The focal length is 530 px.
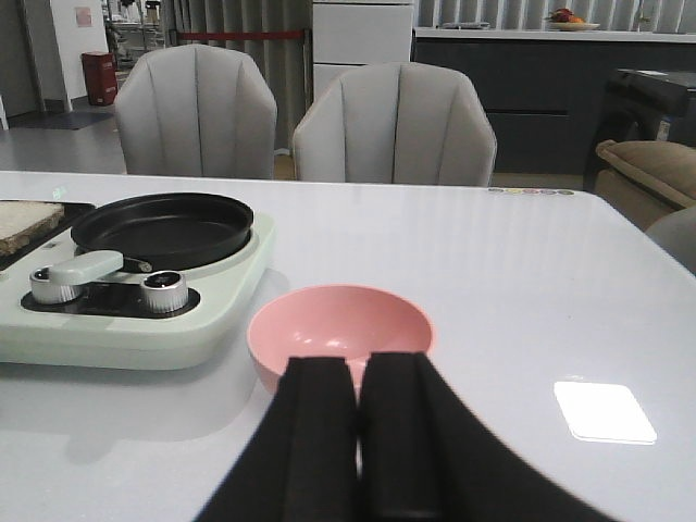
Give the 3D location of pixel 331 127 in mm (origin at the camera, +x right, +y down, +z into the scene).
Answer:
(-34, -291, 1291)

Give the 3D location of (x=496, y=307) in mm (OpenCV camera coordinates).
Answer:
(149, 58, 529)

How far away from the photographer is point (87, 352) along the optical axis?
381 mm

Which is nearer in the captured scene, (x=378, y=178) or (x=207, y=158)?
(x=378, y=178)

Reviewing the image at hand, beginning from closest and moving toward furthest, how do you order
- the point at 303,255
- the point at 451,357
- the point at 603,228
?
1. the point at 451,357
2. the point at 303,255
3. the point at 603,228

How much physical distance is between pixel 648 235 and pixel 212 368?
23.02 inches

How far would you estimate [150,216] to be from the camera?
567 mm

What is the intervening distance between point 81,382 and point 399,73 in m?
1.113

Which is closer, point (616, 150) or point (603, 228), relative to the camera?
point (603, 228)

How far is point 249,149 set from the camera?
5.639 feet

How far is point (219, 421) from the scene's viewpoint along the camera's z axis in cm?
37.5

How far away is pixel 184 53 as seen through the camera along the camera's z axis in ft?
5.611

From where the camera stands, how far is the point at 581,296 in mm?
554

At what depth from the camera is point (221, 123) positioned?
5.693ft

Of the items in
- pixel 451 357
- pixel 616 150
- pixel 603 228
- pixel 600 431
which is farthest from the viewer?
pixel 616 150

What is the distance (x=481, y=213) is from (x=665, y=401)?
1.350 ft

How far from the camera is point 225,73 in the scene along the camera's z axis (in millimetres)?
1707

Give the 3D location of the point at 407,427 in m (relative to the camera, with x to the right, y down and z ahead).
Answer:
(0.010, 0.030, 0.090)

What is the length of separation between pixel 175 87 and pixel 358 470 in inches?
70.22

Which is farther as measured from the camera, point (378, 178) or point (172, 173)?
point (172, 173)

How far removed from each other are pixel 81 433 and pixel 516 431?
0.296 m

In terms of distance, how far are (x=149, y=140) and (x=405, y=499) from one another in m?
1.748

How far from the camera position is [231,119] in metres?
1.728
